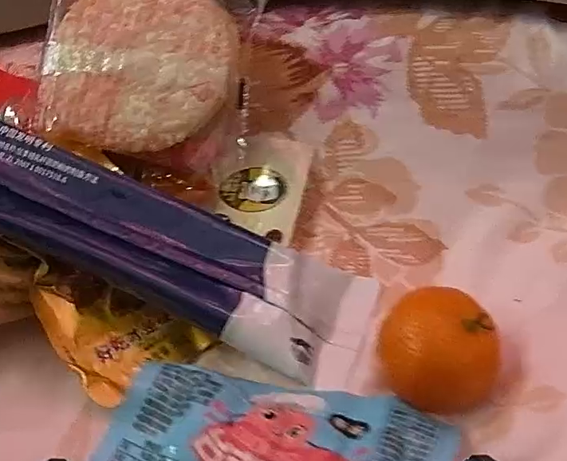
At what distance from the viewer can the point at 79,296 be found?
176mm

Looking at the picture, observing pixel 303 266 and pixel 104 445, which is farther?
pixel 303 266

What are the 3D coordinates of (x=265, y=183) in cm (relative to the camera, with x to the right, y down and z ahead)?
(-0.7, -1.7, 21.4)

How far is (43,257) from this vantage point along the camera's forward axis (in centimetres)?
17.5

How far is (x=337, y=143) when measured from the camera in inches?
8.51

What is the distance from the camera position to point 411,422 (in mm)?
148

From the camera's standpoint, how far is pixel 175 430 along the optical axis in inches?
5.69

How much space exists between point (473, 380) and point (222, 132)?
12.0 centimetres

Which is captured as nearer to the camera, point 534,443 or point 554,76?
point 534,443

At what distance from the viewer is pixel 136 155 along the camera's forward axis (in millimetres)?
204

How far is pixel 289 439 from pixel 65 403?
0.074m

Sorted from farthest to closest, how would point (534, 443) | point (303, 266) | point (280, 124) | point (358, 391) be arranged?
point (280, 124) → point (303, 266) → point (358, 391) → point (534, 443)

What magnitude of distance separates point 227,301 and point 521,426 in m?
0.091

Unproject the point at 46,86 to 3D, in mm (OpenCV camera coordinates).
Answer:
(-87, -56, 205)

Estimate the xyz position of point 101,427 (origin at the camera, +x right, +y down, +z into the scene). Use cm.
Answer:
(-5.3, 5.6, 16.0)

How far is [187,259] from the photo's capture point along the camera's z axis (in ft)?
0.577

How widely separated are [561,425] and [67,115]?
0.625 feet

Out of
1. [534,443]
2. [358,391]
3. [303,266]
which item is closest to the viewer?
[534,443]

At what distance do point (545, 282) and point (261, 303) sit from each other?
9.4 cm

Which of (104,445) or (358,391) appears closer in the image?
(104,445)

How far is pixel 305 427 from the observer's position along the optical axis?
145 mm

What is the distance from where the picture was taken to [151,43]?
203 millimetres

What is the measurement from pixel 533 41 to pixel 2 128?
193 mm
